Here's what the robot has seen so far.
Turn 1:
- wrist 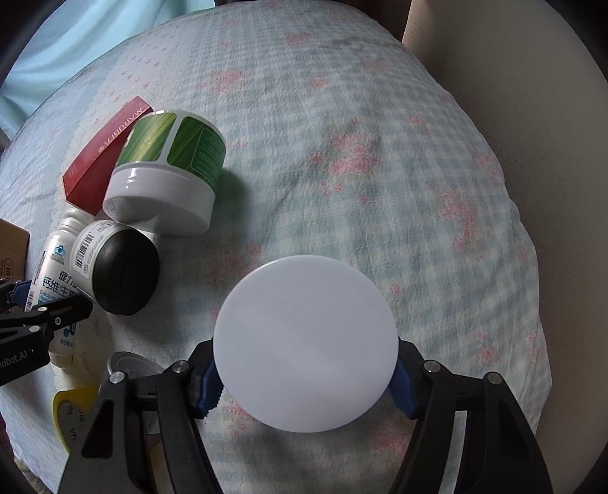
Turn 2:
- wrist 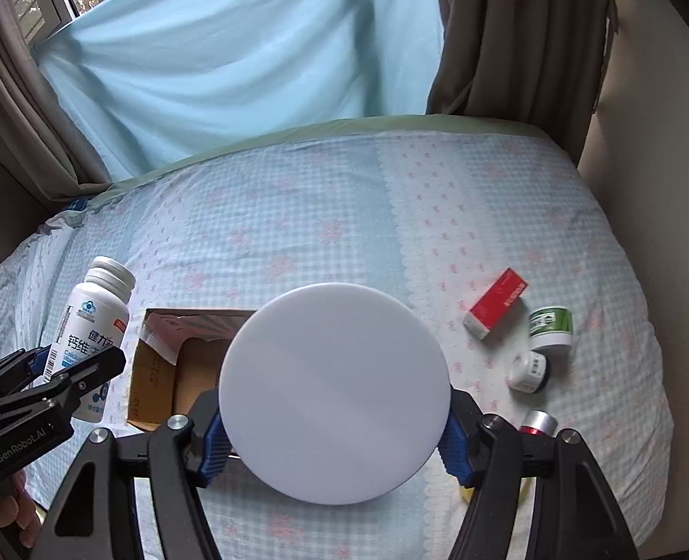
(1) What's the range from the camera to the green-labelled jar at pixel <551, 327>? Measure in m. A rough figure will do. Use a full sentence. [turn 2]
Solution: The picture puts the green-labelled jar at pixel <551, 327> at a depth of 0.31 m.
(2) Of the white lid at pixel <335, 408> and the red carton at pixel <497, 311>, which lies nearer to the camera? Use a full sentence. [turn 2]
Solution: Between the white lid at pixel <335, 408> and the red carton at pixel <497, 311>, the one that comes first in depth is the white lid.
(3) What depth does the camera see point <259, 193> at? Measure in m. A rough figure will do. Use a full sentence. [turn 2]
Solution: The depth at point <259, 193> is 0.57 m.
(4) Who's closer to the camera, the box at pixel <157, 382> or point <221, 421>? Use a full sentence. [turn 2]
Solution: Comparing the box at pixel <157, 382> with point <221, 421>, the nearer to the camera is point <221, 421>.
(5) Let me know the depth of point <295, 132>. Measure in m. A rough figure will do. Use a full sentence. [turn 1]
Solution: As far as I can tell, point <295, 132> is 0.16 m from the camera.
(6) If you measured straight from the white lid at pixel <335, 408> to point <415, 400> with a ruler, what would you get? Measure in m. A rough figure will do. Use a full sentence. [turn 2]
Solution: The white lid at pixel <335, 408> and point <415, 400> sit about 0.02 m from each other.
